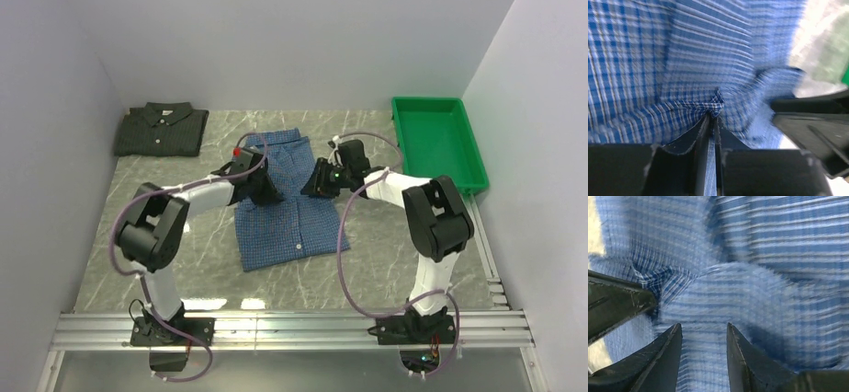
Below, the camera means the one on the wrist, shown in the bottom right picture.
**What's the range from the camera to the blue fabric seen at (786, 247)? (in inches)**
Around 5.5 inches.

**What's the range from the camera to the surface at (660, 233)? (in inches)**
Around 7.5 inches.

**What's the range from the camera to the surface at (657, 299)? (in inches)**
Around 7.8 inches.

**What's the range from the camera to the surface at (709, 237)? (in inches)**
Around 6.3 inches.

